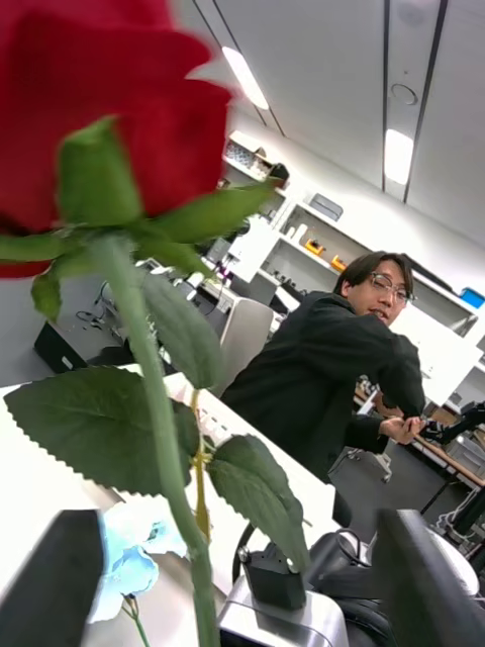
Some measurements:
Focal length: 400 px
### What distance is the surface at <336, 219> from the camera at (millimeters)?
5626 mm

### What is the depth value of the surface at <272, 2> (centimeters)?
349.8 cm

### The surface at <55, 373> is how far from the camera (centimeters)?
214.4 cm

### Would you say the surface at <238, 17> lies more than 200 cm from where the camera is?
Yes

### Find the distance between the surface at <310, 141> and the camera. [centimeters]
560.4 cm

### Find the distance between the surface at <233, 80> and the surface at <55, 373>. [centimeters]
481.8 cm

